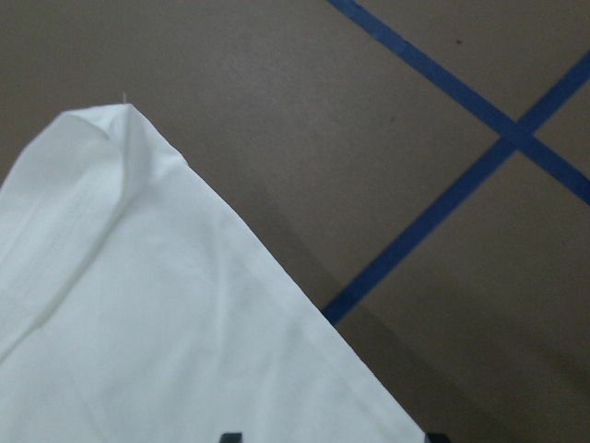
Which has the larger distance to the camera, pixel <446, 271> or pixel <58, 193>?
pixel <58, 193>
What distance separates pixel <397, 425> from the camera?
around 19.5 cm
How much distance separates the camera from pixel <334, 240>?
around 22.2 cm
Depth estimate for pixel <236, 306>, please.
around 22.1 cm
